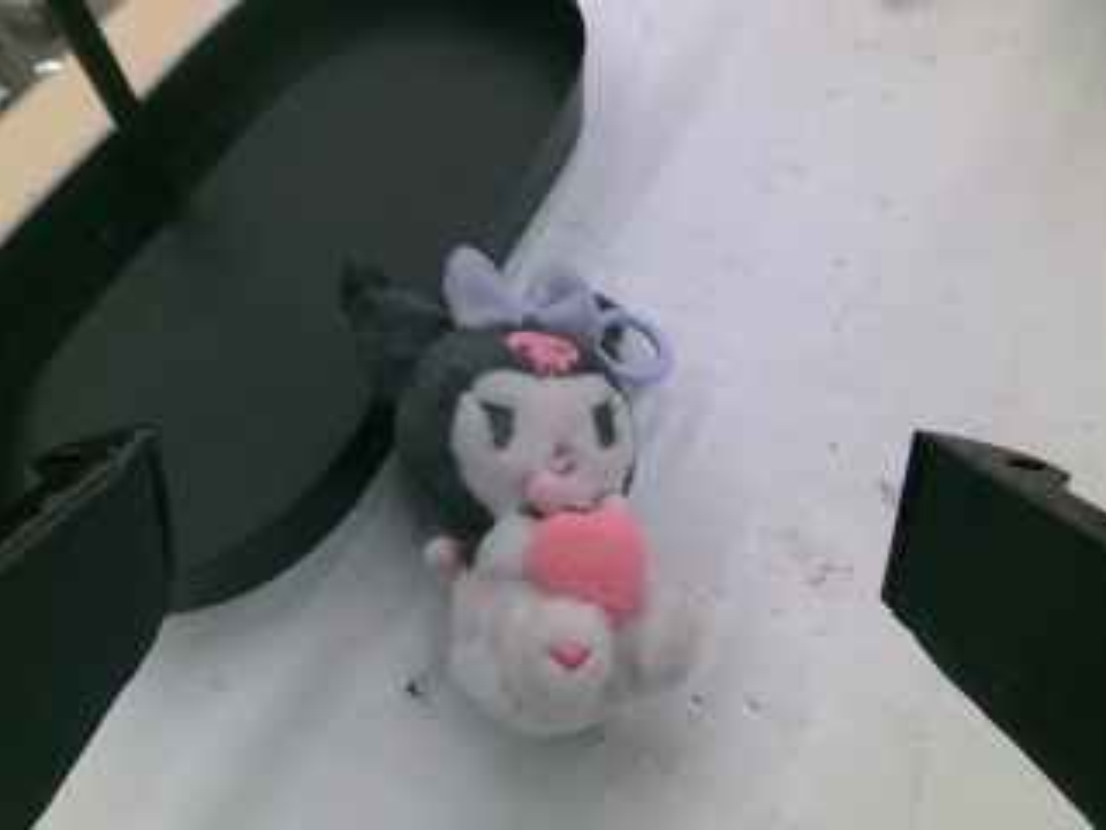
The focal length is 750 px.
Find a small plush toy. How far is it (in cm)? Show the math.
Position in the image: (499, 375)
Edge pixels: (487, 260), (616, 705)
Size in the image = sqrt((616 - 487)^2 + (705 - 260)^2) = 463 px
Real size: about 11.5 cm
Depth = focal length * real size / size in the image = 750 * 11.5 / 463 = 18.6 cm
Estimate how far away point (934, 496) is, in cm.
8.8
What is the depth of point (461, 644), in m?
0.174
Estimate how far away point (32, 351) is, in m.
0.271
